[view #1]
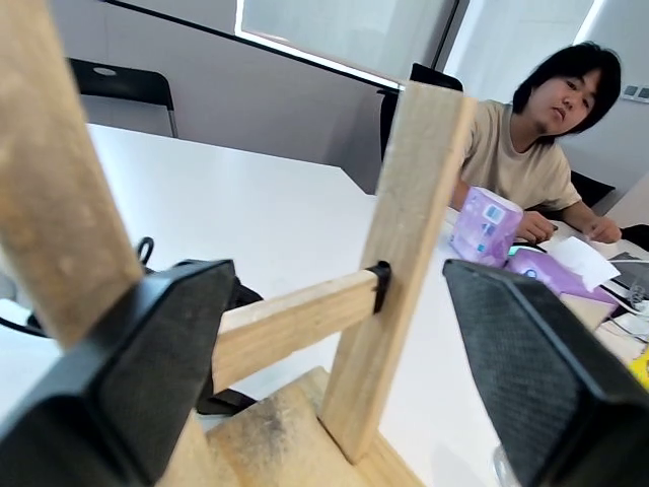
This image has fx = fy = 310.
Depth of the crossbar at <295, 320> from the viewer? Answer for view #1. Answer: 132 mm
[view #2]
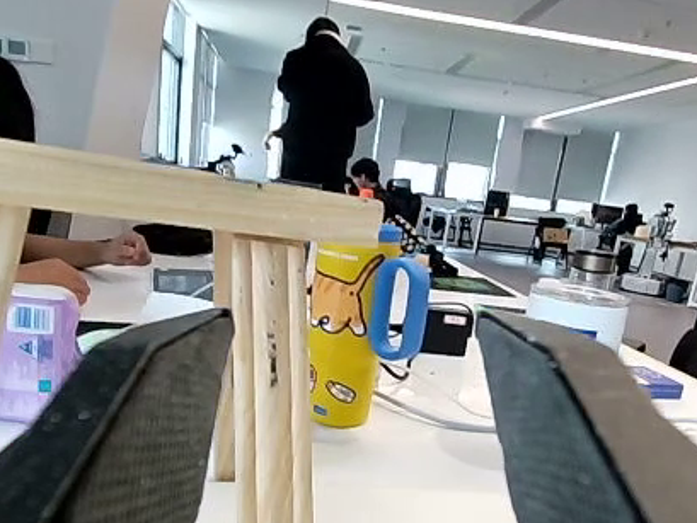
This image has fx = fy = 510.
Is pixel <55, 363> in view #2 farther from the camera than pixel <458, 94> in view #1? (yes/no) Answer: yes
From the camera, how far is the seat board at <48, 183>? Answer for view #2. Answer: 177 mm
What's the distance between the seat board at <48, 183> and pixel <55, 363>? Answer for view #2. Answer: 323 mm
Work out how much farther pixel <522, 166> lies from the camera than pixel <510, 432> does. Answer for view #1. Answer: 864 mm
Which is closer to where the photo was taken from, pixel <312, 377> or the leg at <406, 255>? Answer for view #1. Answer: the leg at <406, 255>
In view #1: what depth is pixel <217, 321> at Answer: 87 mm
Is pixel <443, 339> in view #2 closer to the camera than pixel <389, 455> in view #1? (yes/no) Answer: no
